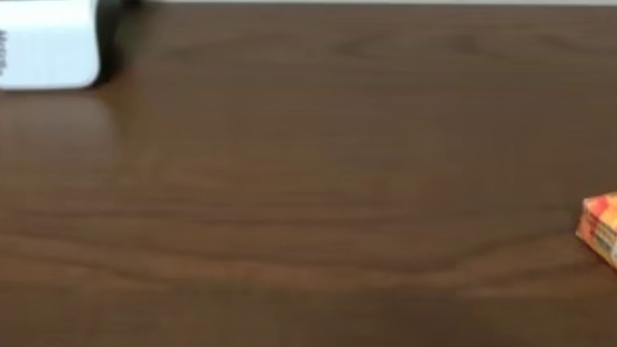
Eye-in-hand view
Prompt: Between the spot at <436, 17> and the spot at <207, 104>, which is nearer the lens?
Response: the spot at <207, 104>

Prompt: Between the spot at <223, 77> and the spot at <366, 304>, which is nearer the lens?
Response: the spot at <366, 304>

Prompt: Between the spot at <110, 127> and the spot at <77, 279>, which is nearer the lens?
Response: the spot at <77, 279>

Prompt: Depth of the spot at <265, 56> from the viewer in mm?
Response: 520 mm

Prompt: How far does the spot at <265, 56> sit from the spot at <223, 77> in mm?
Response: 43 mm

